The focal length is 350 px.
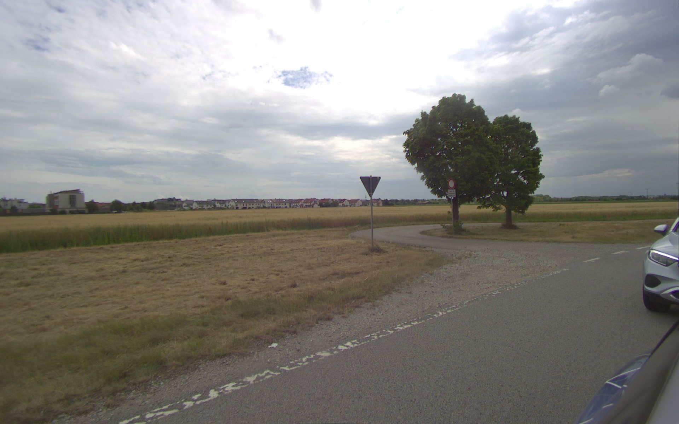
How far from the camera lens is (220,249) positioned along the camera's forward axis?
13421 millimetres

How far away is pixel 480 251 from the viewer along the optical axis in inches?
493

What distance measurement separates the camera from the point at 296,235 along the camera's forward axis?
19.3 metres

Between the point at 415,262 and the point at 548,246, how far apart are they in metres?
7.32

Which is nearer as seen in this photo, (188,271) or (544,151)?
(188,271)

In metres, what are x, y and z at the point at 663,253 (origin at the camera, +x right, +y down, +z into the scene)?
(4.53, 0.60, 4.83)

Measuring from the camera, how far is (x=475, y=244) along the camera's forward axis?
48.3ft

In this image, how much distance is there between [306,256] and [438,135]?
52.4 ft

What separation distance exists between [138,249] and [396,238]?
11.9m

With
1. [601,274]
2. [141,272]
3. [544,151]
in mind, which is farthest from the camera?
[544,151]

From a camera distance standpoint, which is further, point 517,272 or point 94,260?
point 94,260

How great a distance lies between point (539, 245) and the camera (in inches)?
553

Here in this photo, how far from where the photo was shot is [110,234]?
56.6 ft

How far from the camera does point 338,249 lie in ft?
44.8

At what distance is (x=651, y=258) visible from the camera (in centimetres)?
483

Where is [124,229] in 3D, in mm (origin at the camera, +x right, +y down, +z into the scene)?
(-10930, 1080, 18257)

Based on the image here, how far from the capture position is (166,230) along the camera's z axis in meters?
19.8

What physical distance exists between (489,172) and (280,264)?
1563cm

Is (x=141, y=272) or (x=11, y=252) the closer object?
(x=141, y=272)

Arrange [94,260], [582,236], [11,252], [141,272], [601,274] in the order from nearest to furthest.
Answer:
1. [601,274]
2. [141,272]
3. [94,260]
4. [11,252]
5. [582,236]

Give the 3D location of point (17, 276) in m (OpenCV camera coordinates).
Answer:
(-7.88, 1.63, 8.71)

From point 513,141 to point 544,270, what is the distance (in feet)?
62.6

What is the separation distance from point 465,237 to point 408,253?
780cm
